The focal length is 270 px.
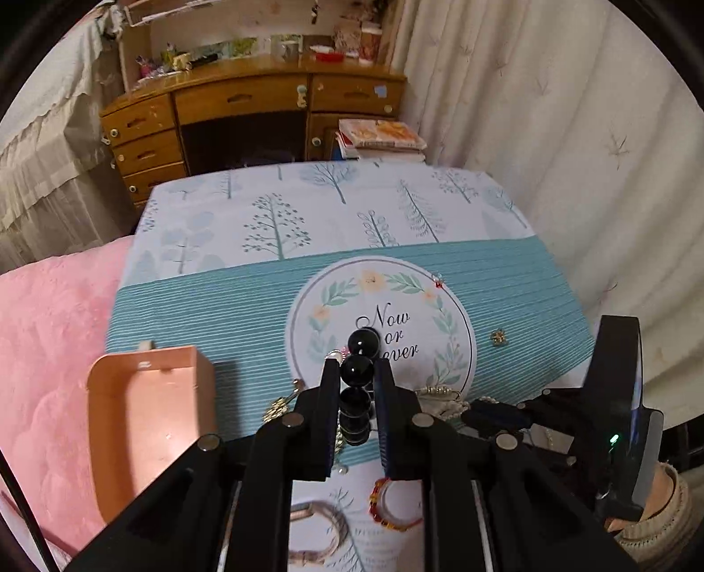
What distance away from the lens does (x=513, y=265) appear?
36.8cm

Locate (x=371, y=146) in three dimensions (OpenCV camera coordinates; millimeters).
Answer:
(58, -412, 737)

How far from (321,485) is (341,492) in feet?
0.061

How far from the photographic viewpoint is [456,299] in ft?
1.038

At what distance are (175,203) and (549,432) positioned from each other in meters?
0.606

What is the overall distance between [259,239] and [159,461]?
0.918ft

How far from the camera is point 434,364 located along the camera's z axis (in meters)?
0.265

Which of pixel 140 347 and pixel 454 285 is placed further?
pixel 454 285

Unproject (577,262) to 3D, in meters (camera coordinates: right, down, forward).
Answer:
(0.427, -0.050, 0.389)

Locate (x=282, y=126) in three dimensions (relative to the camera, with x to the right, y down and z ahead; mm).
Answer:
(-263, -611, 899)

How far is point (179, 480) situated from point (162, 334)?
25.3 centimetres

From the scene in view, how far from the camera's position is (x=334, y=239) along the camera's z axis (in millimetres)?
344

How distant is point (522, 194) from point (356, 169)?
1.166ft

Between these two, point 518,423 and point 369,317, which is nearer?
point 518,423

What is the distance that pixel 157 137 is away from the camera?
0.742m

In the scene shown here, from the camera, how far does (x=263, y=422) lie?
21.2cm

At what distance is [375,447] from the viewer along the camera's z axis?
213mm

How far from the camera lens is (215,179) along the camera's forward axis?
391mm

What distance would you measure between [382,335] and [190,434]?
215mm

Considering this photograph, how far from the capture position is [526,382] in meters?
0.263

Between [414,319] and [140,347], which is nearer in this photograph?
[140,347]

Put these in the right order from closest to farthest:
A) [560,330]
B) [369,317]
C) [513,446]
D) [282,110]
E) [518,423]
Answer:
1. [513,446]
2. [518,423]
3. [369,317]
4. [560,330]
5. [282,110]

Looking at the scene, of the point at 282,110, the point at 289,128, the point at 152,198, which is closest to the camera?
the point at 152,198
